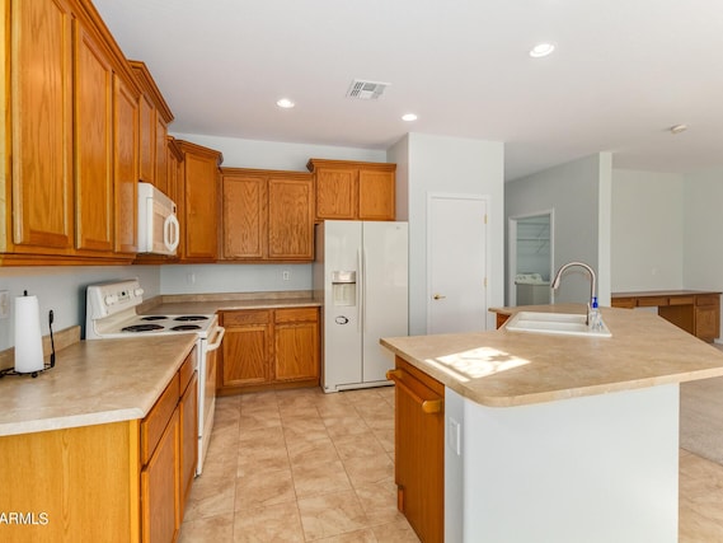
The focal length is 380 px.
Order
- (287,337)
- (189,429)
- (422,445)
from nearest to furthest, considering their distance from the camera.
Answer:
(422,445)
(189,429)
(287,337)

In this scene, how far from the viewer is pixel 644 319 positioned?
2.47m

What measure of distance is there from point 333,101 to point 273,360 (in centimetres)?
250

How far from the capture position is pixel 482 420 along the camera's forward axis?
4.48 ft

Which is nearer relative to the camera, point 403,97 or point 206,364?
point 206,364

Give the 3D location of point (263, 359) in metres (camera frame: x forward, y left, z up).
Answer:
(3.81, 0.98, -0.88)

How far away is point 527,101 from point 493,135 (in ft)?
3.01

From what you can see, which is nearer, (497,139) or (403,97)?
(403,97)

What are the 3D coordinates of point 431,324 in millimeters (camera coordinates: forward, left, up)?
(4147, -764, -583)

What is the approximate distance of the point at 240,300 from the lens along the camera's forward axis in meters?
4.23

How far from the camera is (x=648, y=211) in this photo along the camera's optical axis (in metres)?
5.91

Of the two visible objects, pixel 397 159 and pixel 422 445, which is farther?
pixel 397 159

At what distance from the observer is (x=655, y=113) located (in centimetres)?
346

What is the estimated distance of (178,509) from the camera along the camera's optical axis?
5.75 feet

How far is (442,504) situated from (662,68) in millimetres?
3145

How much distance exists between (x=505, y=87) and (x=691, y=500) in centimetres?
291

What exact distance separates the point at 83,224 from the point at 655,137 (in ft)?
17.3

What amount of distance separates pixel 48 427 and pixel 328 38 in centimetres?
231

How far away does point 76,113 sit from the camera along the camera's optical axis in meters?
1.42

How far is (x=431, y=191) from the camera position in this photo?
4.12 m

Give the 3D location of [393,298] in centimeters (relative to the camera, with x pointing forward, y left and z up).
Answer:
(400, -33, -28)

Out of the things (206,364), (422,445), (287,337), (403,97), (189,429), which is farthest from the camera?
(287,337)

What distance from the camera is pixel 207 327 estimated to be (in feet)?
8.51
